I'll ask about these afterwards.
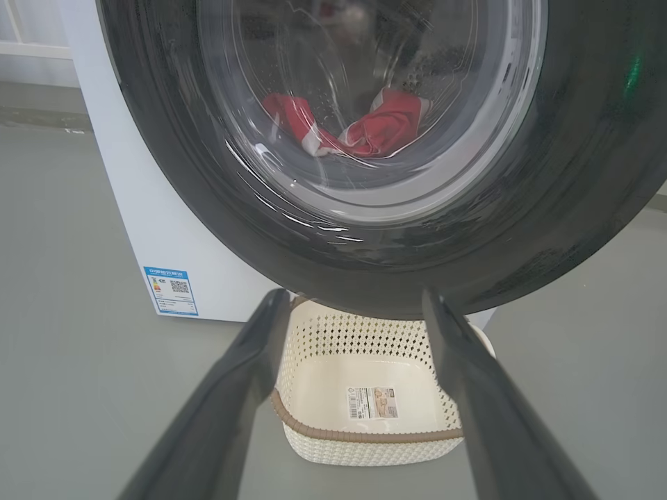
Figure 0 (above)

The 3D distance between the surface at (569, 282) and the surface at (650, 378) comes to 0.289m.
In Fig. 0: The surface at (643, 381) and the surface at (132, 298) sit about 1.062m from each other.
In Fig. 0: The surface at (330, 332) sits 0.585m from the camera.
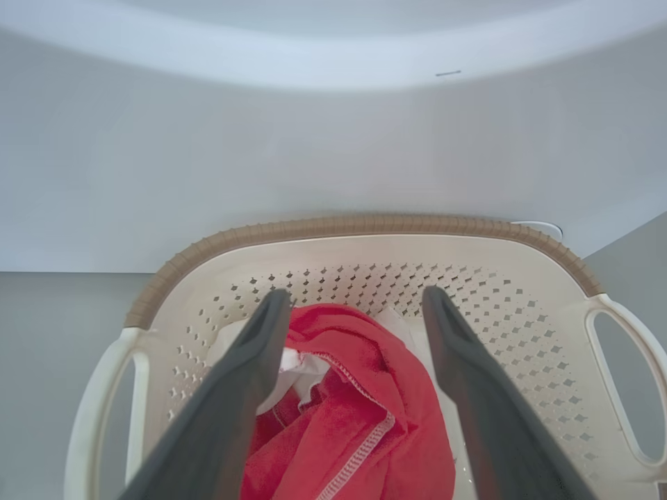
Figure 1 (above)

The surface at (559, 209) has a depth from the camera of 0.232m.
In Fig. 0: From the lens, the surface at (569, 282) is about 0.878m away.
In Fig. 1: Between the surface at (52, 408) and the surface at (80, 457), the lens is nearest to the surface at (80, 457).
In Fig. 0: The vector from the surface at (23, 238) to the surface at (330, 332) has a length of 0.690m.
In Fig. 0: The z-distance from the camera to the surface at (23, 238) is 0.740m.
